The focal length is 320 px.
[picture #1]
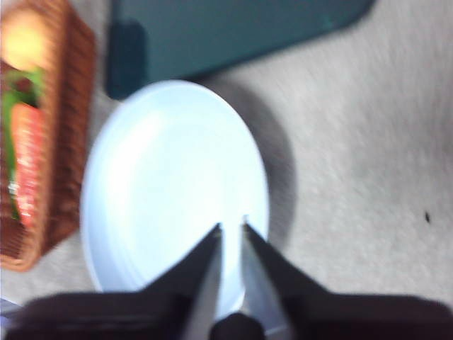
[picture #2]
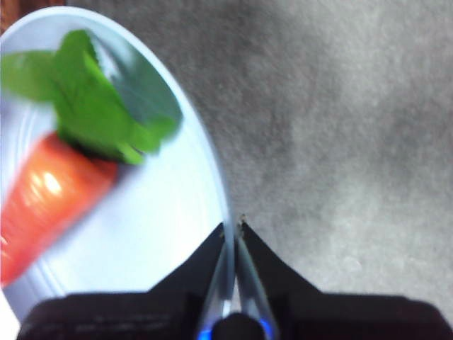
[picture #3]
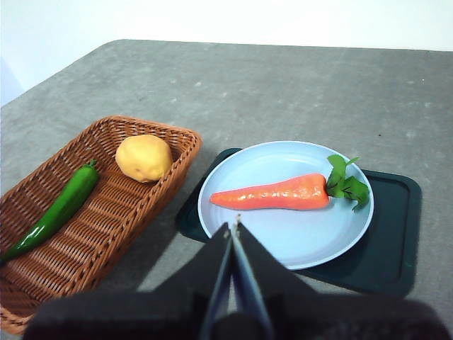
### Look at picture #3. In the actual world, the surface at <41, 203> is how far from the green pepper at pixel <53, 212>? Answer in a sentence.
The distance separating the surface at <41, 203> and the green pepper at pixel <53, 212> is roughly 0.034 m.

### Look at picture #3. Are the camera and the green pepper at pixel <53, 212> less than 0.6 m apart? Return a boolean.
true

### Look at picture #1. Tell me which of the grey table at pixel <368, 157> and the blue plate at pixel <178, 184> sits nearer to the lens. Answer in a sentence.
The grey table at pixel <368, 157> and the blue plate at pixel <178, 184> differ in depth, and the closer of them is the grey table.

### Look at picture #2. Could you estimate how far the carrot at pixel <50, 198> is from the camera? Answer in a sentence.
Relative to the camera, the carrot at pixel <50, 198> sits at a depth of 0.167 m.

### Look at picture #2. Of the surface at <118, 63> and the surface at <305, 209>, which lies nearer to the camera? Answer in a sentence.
Measured from the camera, the closer of the surface at <118, 63> and the surface at <305, 209> is the surface at <118, 63>.

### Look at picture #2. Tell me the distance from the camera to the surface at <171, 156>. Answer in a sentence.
Relative to the camera, the surface at <171, 156> sits at a depth of 0.160 m.

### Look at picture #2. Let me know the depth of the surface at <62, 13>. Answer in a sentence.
From the look of it, the surface at <62, 13> is 0.147 m from the camera.

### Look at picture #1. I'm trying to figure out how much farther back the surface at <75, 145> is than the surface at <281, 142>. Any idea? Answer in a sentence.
Depth-wise, the surface at <75, 145> exceeds the surface at <281, 142> by 0.088 m.

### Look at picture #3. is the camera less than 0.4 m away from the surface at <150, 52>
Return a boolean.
false

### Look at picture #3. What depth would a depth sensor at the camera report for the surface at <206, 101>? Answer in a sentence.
From where the picture was taken, the surface at <206, 101> is about 0.629 m away.

